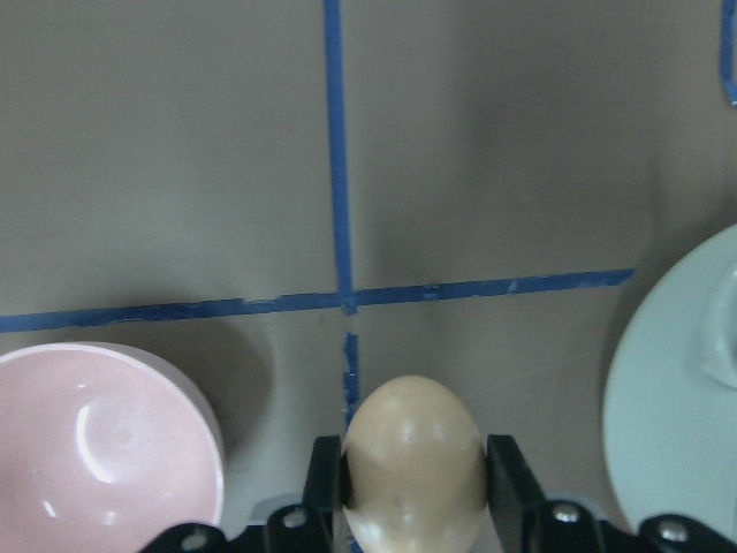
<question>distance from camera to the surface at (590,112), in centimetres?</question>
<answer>32.8 cm</answer>
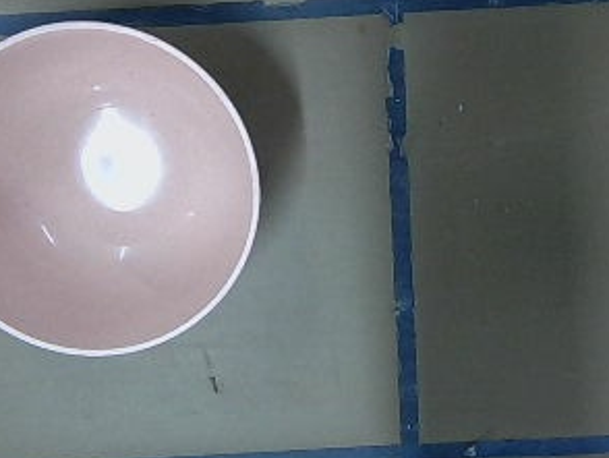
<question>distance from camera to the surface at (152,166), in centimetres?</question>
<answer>47.8 cm</answer>
